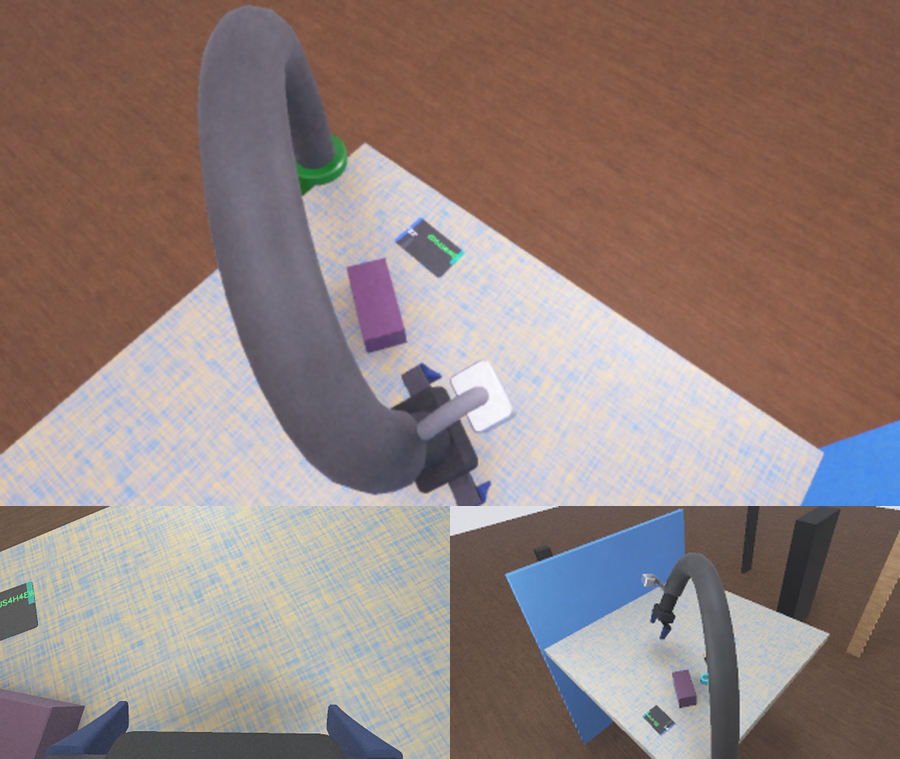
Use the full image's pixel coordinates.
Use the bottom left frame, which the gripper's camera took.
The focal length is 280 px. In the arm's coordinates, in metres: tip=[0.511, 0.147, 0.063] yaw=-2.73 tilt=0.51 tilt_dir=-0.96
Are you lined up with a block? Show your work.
Block: pixel (28, 731)
Spot straight below the gripper: (242, 709)
Error right in the picture: about -0.155 m
Error up in the picture: about -0.016 m
Picture right, in the arm's axes = (cos(yaw), sin(yaw)) = (cos(-2.73), sin(-2.73)) = (-0.916, -0.400)
Picture up, in the arm's axes = (-sin(yaw), cos(yaw)) = (0.400, -0.916)
Move = error right * picture right + error up * picture up = -0.155 * (-0.916, -0.400) + (-0.016) * (0.400, -0.916) = (0.136, 0.077) m
Goal = tip + move = (0.511, 0.147) + (0.136, 0.077) = (0.647, 0.224) m
Length of the move = sqrt(0.136^2 + 0.077^2) = 0.156 m
Lined up (within 0.02 m)? 0.156 >= 0.02, so no
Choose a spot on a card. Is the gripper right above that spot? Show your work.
Card: pixel (14, 612)
Spot straight below the gripper: (242, 709)
Error right in the picture: about -0.236 m
Error up in the picture: about 0.090 m
Picture right, in the arm's axes = (cos(yaw), sin(yaw)) = (cos(-2.73), sin(-2.73)) = (-0.916, -0.400)
Picture up, in the arm's axes = (-sin(yaw), cos(yaw)) = (0.400, -0.916)
Move = error right * picture right + error up * picture up = -0.236 * (-0.916, -0.400) + 0.090 * (0.400, -0.916) = (0.252, 0.012) m
Goal = tip + move = (0.511, 0.147) + (0.252, 0.012) = (0.763, 0.159) m
Length of the move = sqrt(0.252^2 + 0.012^2) = 0.252 m
Lined up (within 0.02 m)? 0.252 >= 0.02, so no
